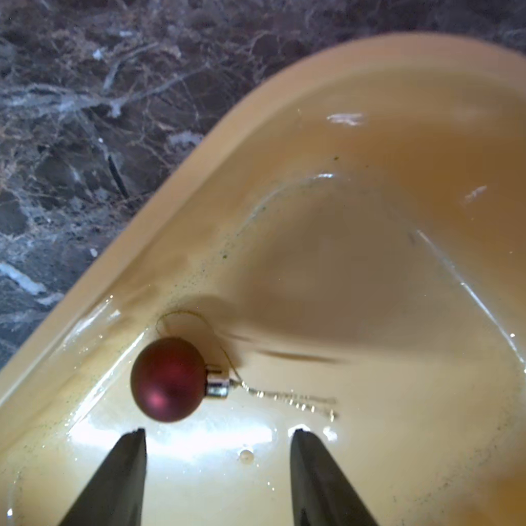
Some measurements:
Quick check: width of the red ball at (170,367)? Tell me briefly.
1 inch
